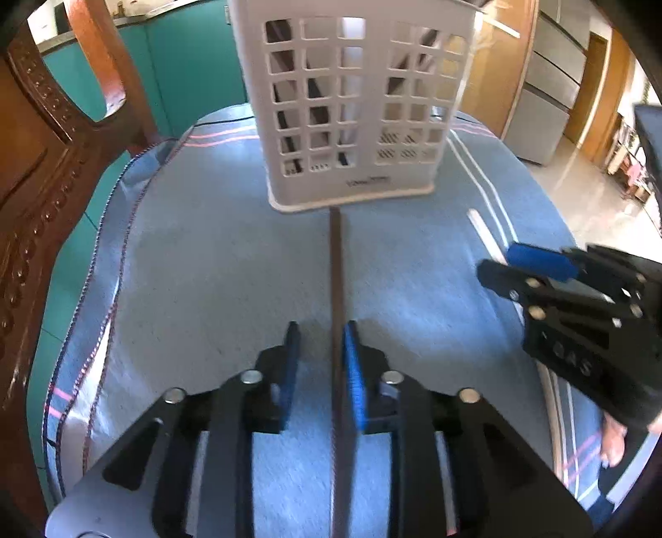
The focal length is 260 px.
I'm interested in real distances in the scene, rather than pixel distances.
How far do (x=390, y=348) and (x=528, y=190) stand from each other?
201 mm

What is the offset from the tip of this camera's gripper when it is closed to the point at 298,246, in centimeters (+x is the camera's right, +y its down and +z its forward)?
(-1.3, -4.7, 2.3)

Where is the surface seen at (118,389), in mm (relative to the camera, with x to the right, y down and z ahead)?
(-110, 67, 94)

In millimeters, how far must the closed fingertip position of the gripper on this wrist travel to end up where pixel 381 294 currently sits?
39

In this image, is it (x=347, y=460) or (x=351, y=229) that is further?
(x=351, y=229)

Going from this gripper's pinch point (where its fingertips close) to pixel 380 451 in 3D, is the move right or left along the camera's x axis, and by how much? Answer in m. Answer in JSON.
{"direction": "right", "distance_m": 0.027}

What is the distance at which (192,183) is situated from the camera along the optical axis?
181mm

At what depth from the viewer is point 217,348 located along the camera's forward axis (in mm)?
117

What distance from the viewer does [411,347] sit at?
0.12 m

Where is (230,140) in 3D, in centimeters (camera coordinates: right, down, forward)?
(-8.7, -12.3, 21.2)

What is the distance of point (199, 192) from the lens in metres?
0.18

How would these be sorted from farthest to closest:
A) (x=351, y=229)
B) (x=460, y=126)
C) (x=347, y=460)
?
1. (x=460, y=126)
2. (x=351, y=229)
3. (x=347, y=460)

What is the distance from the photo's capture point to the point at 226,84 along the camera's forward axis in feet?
2.82

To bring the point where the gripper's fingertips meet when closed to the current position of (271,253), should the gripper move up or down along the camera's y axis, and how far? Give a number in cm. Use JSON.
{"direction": "up", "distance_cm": 4.3}

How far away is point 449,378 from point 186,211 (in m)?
0.20

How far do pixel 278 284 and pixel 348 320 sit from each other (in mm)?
43

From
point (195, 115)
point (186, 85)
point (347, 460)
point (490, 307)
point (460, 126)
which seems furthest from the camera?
point (195, 115)

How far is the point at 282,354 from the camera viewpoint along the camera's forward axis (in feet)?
0.30

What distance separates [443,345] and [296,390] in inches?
2.99

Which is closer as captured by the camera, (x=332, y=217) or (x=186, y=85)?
(x=332, y=217)

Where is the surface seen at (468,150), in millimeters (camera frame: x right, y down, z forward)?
(146, -115, 200)

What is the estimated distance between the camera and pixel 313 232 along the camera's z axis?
0.520 feet

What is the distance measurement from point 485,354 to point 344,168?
0.441 ft

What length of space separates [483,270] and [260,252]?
0.14 meters

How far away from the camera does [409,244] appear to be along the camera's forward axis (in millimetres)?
151

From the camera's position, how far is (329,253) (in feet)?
0.49
